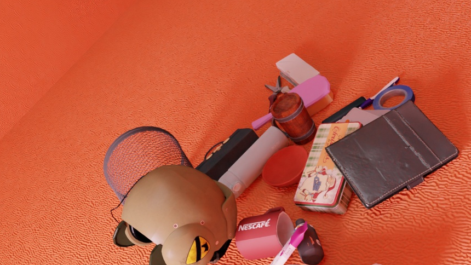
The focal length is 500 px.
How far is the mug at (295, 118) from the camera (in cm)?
124.0
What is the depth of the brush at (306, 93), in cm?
132.0
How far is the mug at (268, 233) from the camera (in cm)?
104.8
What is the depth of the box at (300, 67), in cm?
143.2
